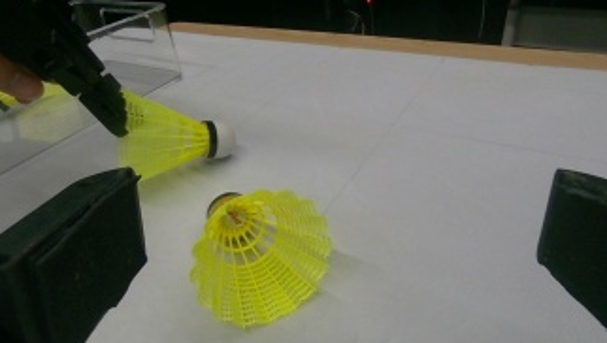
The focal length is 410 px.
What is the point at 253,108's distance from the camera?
367 millimetres

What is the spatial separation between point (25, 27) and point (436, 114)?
0.28 metres

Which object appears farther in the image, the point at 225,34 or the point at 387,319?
the point at 225,34

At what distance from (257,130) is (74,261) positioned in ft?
0.90

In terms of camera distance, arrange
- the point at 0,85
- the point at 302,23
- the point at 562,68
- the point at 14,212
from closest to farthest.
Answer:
the point at 0,85 < the point at 14,212 < the point at 562,68 < the point at 302,23

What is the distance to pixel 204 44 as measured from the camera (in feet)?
1.76

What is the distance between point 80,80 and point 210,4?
1351 mm

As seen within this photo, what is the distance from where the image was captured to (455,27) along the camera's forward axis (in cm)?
156.3

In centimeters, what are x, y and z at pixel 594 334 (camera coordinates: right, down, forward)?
(12.0, 6.7, 16.7)

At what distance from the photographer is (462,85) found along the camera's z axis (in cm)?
36.0

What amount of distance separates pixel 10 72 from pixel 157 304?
15.1 cm

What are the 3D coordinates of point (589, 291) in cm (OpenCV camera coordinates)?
(5.6, 2.4, 8.0)

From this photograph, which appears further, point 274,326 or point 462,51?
point 462,51

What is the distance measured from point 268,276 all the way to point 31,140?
287 millimetres

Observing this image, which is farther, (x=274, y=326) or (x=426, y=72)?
(x=426, y=72)

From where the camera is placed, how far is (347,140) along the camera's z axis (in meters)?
0.31

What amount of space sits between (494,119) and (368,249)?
16.6cm

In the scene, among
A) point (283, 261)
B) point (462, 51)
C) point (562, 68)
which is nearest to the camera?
point (283, 261)

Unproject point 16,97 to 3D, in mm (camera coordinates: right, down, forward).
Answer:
(-164, -43, 233)

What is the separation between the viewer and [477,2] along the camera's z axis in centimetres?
148.0

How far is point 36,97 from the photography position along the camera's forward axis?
0.784 ft

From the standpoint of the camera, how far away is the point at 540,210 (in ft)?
0.74

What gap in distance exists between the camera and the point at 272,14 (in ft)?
5.63
